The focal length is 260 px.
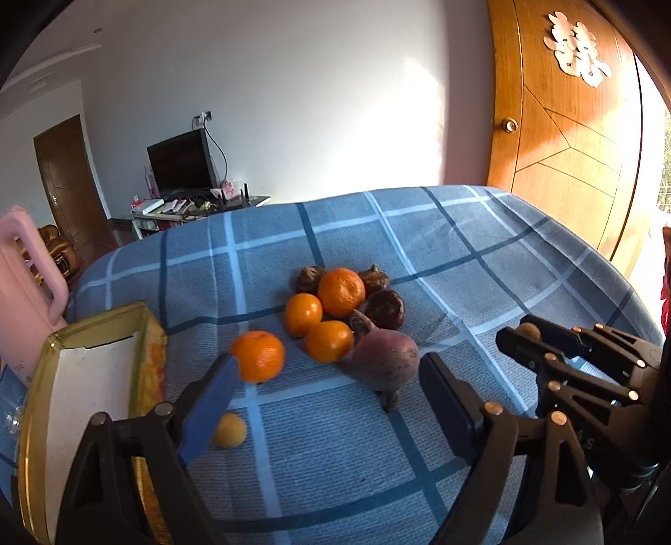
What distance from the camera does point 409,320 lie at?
249 millimetres

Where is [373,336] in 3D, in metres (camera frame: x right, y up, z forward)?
(0.033, -0.037, 0.183)

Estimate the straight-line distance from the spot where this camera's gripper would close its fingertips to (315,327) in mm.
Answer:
83

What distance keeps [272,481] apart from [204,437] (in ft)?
0.35

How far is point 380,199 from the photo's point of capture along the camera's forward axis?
362mm

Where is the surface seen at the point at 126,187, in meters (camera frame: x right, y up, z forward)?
(-2.486, 1.222, 2.248)

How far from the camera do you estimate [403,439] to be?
6.25 inches

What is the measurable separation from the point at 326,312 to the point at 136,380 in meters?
0.19

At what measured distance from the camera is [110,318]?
220 millimetres

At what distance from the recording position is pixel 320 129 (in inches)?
45.42

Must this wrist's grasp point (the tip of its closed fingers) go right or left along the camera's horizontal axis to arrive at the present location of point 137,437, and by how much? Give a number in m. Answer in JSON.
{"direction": "left", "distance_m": 0.059}

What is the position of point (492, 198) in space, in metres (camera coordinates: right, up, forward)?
(0.303, 0.162, 0.384)

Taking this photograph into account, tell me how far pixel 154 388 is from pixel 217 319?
0.354 ft

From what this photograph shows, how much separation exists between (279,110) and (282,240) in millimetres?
1249

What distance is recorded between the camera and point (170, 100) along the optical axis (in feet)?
4.31

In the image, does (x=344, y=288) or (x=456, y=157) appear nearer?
(x=344, y=288)

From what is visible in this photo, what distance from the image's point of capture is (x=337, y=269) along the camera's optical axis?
0.831ft

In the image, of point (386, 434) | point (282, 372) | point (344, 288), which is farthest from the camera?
point (344, 288)

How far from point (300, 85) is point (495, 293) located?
1336mm

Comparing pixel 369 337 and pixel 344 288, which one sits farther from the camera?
pixel 344 288

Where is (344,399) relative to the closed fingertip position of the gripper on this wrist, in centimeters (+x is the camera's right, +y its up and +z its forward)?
(1.3, -5.6, 6.0)

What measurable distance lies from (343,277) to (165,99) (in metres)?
2.25

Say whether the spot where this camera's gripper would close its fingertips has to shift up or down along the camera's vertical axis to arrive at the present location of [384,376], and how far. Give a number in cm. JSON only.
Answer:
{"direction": "down", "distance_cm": 2.8}

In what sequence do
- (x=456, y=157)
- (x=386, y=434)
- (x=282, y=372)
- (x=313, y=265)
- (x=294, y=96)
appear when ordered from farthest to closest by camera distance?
(x=294, y=96), (x=456, y=157), (x=313, y=265), (x=282, y=372), (x=386, y=434)

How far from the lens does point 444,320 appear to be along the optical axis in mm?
241

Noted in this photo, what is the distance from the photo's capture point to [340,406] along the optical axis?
0.19 meters

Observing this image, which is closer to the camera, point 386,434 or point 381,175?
point 386,434
